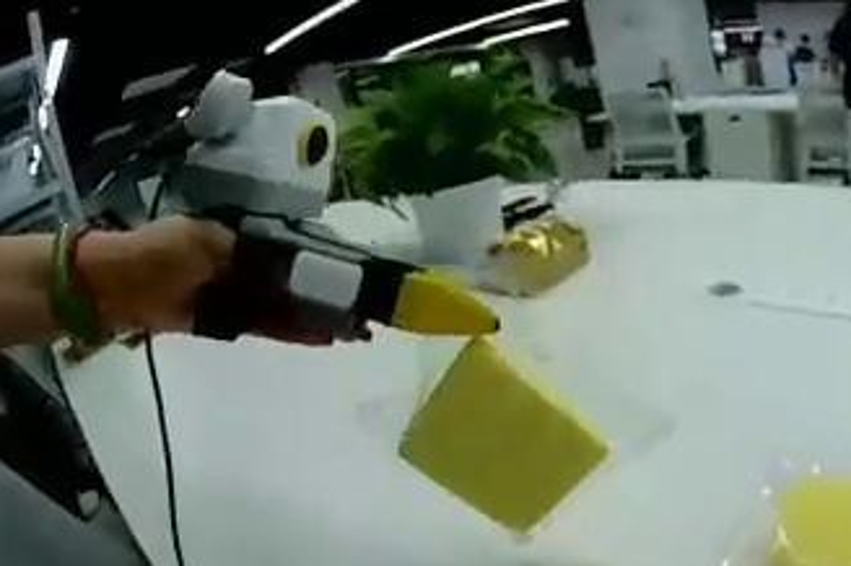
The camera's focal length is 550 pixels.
the potted plant depth from viewpoint	77.4 centimeters
the square yellow block range from camera	25.8 centimeters
